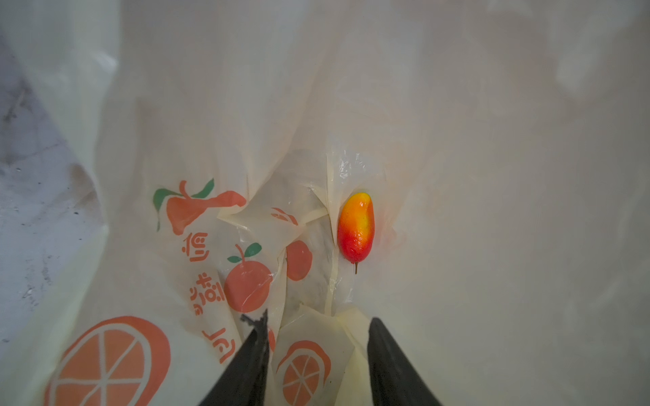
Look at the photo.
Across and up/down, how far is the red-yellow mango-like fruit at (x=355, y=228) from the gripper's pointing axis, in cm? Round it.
Shift 4 centimetres right and 6 centimetres down.

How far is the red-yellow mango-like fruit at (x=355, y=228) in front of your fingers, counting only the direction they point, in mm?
About 173 millimetres.

